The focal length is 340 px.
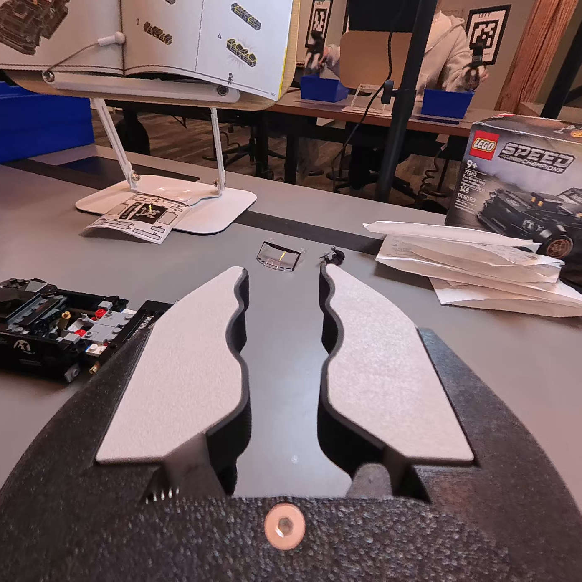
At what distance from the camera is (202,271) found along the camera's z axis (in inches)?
14.08

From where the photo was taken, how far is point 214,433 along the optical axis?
0.07m

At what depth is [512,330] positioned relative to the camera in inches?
12.42

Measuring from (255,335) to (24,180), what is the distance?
517 mm

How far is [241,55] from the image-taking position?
0.35 metres

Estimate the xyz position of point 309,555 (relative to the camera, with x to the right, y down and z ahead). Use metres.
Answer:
(0.002, 0.037, 0.047)

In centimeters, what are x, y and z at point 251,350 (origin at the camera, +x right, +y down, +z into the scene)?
(-3.2, 4.8, 26.9)

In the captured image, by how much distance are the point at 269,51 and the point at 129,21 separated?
14.5 cm

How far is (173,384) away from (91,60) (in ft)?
1.40

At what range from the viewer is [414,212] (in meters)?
0.54

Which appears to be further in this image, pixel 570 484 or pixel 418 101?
pixel 418 101

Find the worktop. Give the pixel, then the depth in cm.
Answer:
(14, 432), 19.9 cm

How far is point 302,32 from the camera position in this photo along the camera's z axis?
3.77 meters

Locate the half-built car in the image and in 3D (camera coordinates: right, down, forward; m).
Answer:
(31,324), at (-0.186, 0.024, 0.237)

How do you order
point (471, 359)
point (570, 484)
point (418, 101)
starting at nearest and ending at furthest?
point (570, 484), point (471, 359), point (418, 101)

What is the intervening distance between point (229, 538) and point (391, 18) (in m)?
1.75

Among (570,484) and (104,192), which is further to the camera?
(104,192)

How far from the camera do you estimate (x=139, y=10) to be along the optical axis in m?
0.33

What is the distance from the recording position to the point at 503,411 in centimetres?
7.2
